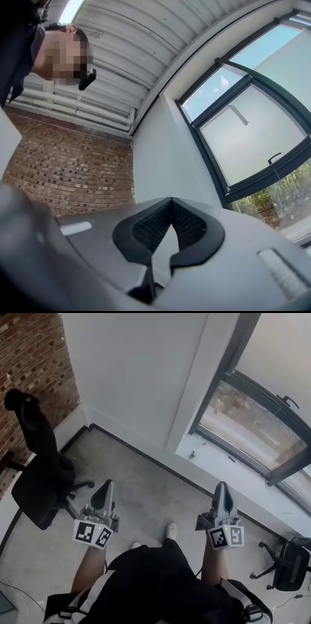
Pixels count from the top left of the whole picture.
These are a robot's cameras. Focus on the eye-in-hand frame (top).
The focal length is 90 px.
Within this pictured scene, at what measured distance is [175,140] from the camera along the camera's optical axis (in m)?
0.77

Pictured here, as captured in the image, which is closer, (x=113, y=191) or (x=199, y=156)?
(x=199, y=156)

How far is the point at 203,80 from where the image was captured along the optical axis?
982mm

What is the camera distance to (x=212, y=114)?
30.68 inches

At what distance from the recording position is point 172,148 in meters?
0.81

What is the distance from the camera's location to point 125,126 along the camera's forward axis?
1.60 metres

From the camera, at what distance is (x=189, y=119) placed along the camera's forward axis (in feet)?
3.47

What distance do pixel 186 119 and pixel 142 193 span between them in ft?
3.58

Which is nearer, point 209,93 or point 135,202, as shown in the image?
point 209,93

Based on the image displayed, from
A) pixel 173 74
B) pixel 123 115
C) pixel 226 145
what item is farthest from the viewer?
pixel 123 115

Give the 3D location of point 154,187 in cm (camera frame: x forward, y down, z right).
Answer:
(95.6, 33.9, -2.1)

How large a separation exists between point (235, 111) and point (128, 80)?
1.59m

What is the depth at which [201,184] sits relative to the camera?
53.4cm

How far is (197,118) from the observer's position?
0.91 metres

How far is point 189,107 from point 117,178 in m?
1.51

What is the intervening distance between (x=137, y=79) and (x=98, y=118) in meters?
0.89

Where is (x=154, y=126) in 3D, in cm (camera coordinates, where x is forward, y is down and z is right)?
(124.2, -40.8, -1.9)
